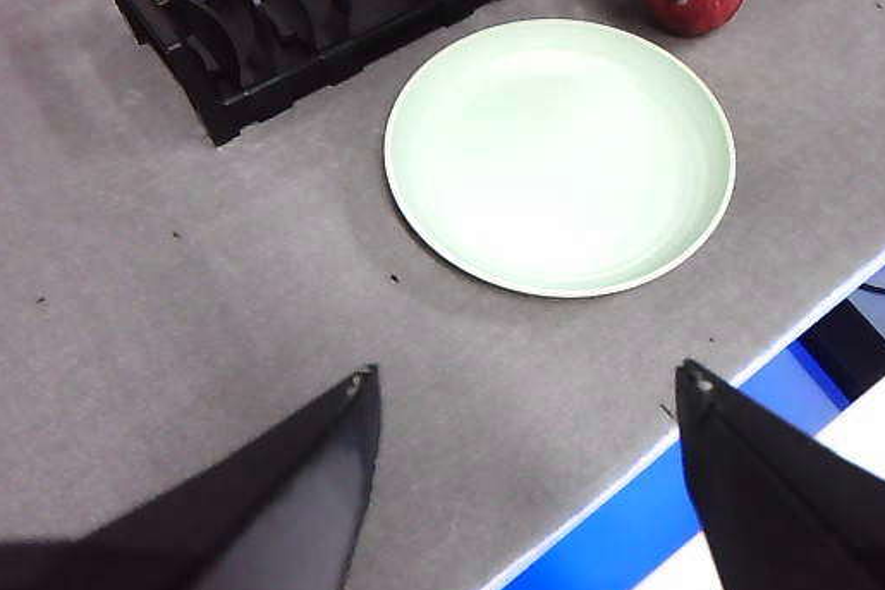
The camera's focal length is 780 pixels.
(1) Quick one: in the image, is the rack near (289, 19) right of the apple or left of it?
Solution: Left.
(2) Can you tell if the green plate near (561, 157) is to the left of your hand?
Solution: No.
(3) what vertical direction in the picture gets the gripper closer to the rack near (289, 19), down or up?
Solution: Up.
